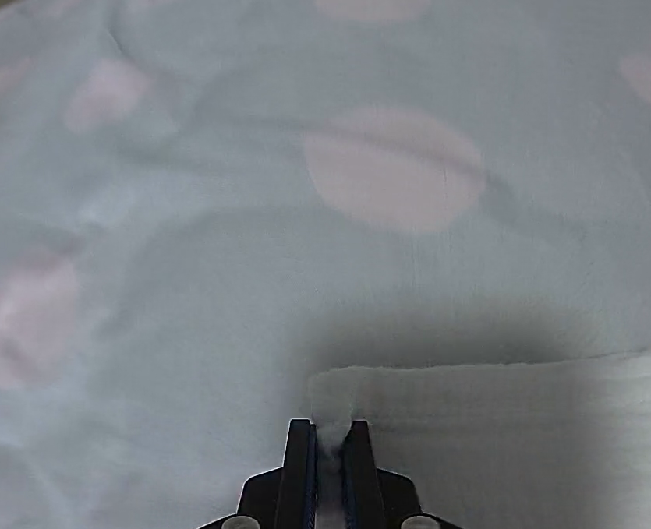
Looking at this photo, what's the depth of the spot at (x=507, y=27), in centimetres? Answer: About 21.7 cm
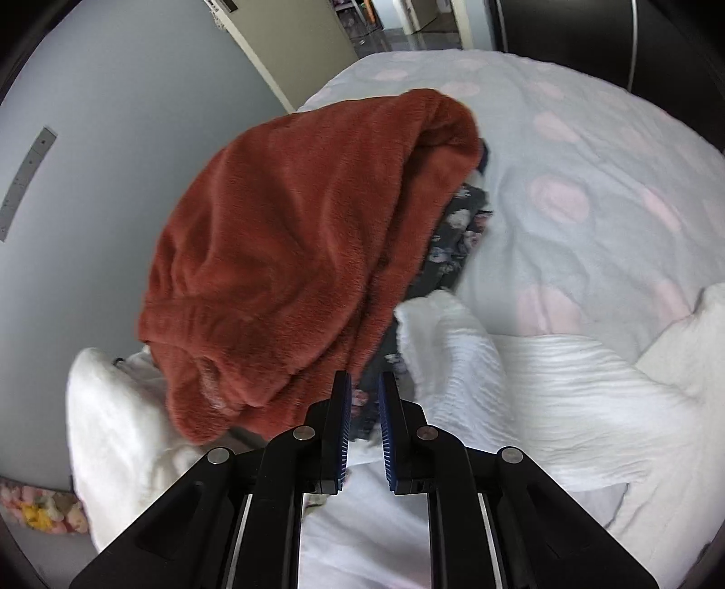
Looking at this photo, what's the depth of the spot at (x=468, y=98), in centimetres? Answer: About 35.4 cm
